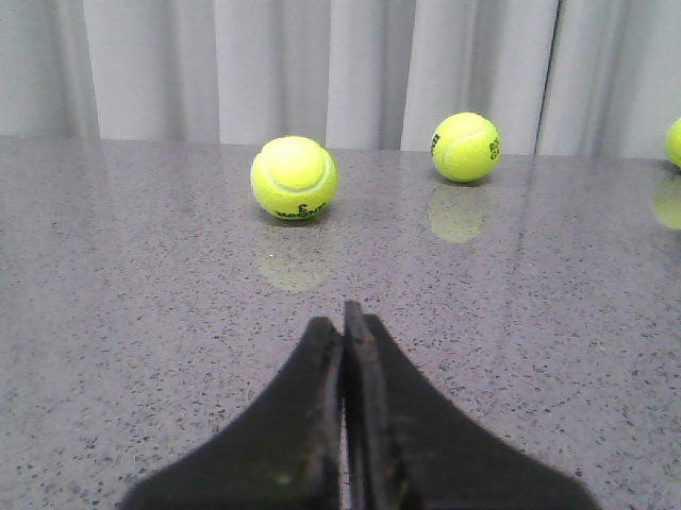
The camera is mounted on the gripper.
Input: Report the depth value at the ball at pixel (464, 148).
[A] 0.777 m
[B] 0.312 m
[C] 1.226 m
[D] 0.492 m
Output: D
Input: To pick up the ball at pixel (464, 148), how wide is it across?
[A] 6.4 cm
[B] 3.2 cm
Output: A
